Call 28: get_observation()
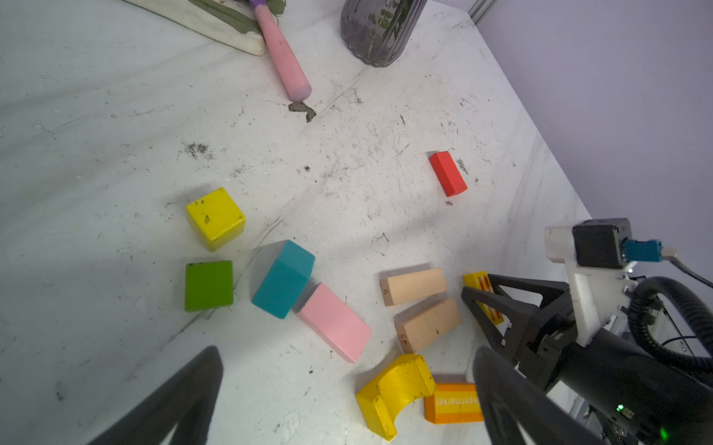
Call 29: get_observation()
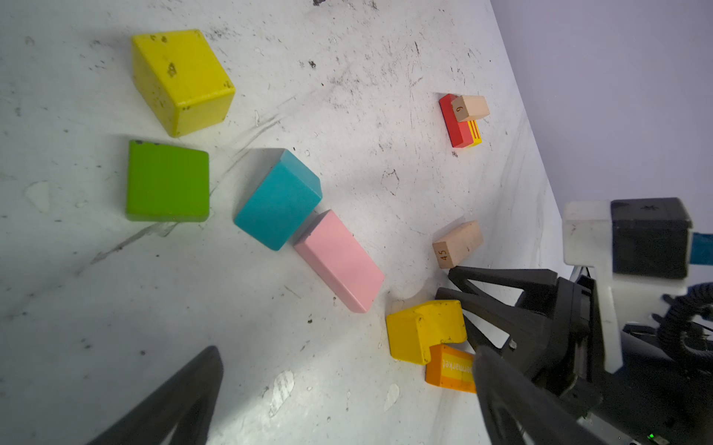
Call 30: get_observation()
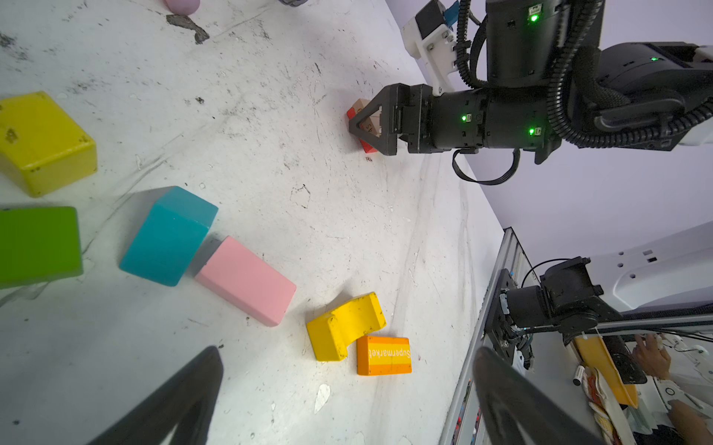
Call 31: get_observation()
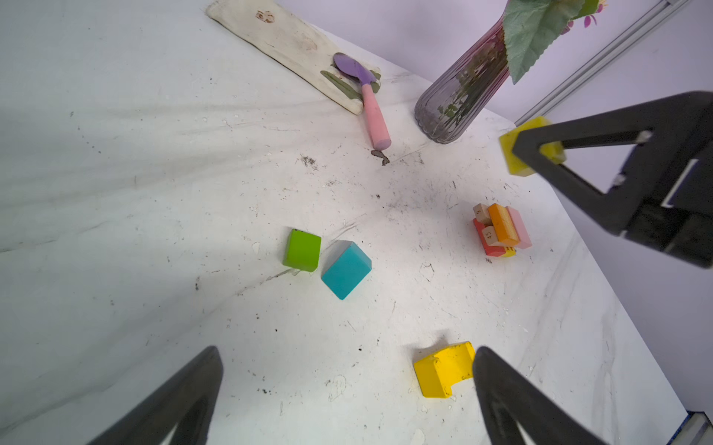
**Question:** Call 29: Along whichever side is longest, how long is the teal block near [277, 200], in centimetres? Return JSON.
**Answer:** {"value_cm": 4.1}

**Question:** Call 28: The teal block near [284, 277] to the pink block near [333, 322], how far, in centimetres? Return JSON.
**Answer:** {"value_cm": 5.4}

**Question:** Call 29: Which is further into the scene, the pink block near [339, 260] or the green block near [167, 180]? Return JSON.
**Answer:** {"value": "pink block"}

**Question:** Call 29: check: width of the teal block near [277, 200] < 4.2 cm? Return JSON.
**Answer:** {"value": true}

